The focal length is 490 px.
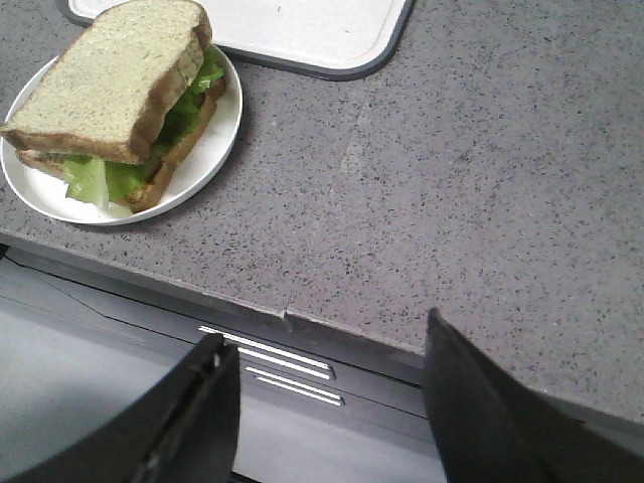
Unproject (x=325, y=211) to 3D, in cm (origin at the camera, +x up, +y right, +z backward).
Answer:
(1.3, 0.5, -34.4)

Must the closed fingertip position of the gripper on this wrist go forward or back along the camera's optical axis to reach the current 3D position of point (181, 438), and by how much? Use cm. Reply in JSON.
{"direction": "back", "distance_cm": 3.9}

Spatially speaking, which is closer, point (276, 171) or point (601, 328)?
point (601, 328)

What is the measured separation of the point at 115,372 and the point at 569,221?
1023 mm

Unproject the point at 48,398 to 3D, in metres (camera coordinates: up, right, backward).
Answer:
(-0.364, -0.582, -1.077)

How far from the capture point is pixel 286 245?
1.100 ft

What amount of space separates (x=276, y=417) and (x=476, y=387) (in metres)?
0.98

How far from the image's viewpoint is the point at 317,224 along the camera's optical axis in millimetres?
340

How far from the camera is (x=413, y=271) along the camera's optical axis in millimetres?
319

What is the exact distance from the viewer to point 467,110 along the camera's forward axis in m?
0.37

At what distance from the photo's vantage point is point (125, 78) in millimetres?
325

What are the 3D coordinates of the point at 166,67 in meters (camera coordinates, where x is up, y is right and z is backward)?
(0.103, -0.097, -0.318)

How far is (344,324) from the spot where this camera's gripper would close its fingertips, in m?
0.19

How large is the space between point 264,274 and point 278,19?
0.23 m

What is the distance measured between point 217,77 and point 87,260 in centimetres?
15.9

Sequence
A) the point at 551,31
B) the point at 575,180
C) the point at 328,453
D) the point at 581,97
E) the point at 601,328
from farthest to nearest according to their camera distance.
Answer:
the point at 328,453 > the point at 551,31 > the point at 581,97 > the point at 575,180 > the point at 601,328

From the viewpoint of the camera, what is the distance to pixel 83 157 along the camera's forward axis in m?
0.34

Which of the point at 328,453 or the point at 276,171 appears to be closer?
the point at 276,171

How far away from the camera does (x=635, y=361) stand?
28.3cm

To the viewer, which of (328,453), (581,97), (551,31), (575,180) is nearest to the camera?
(575,180)

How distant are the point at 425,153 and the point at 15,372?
1.12 meters

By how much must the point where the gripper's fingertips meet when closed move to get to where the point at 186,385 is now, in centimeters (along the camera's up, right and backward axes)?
(0.5, -2.6, 2.9)

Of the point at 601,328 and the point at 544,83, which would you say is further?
the point at 544,83

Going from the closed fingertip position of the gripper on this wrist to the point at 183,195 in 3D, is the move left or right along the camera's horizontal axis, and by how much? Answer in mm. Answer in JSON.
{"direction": "left", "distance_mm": 95}

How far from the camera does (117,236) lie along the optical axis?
349 mm

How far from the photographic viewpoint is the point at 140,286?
36.6 centimetres

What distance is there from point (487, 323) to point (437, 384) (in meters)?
0.21
